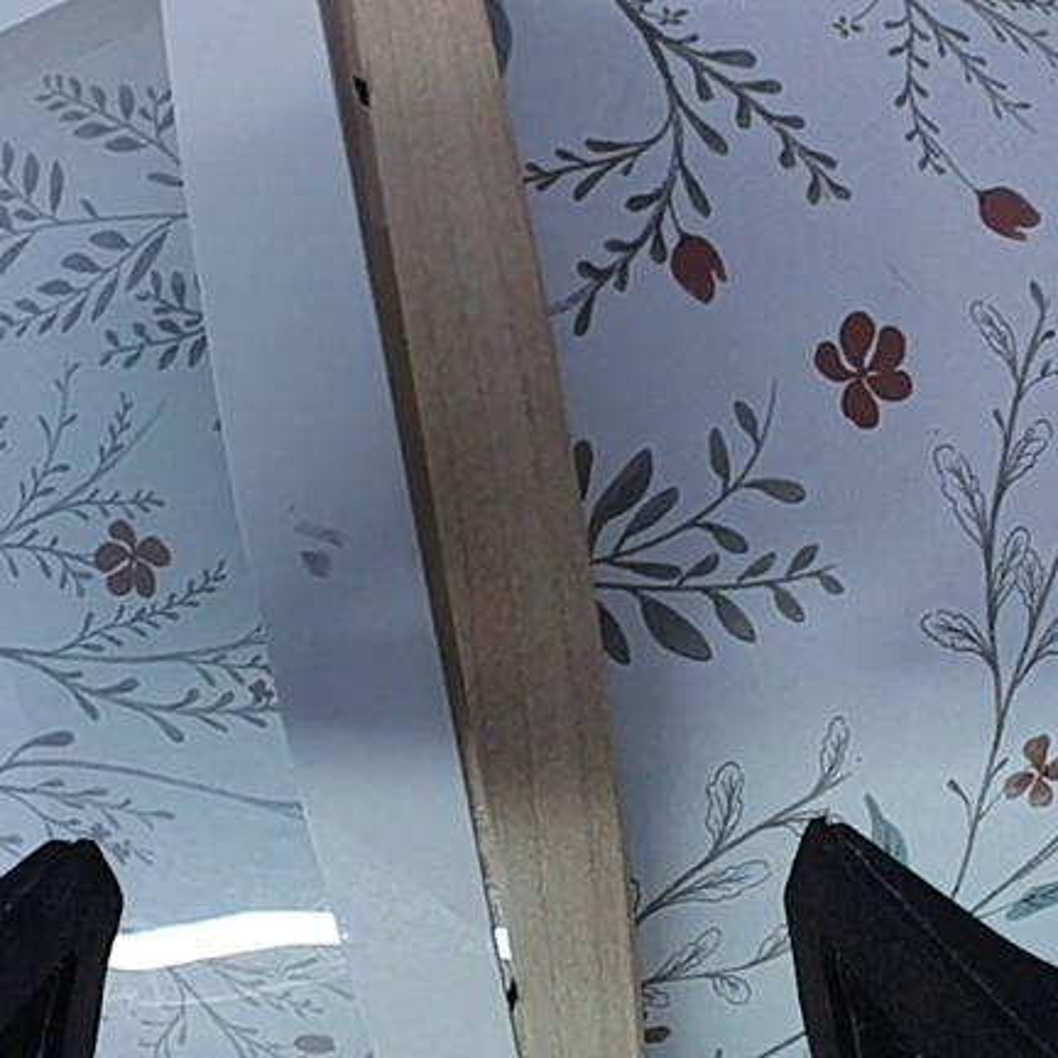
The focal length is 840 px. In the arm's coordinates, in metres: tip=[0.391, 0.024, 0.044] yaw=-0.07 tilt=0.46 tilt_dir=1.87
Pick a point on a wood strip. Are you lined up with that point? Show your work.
Wood strip: at (456, 268)
Going straight down, the gripper lands at: (462, 848)
Gap right in the picture ≈ 0.002 m
Gap up in the picture ≈ 0.077 m
Picture right, in the arm's axes = (cos(yaw), sin(yaw)) = (cos(-0.07), sin(-0.07)) = (0.998, -0.070)
Picture up, in the arm's axes = (-sin(yaw), cos(yaw)) = (0.070, 0.998)
Move = gap right × picture right + gap up × picture up = 0.002 × (0.998, -0.070) + 0.077 × (0.070, 0.998) = (0.007, 0.077) m
New position = tip + move = (0.391, 0.024) + (0.007, 0.077) = (0.398, 0.101) m
Distance to move = √(0.007² + 0.077²) = 0.077 m
Lined up (within 0.02 m)? 0.077 ≥ 0.02, so no
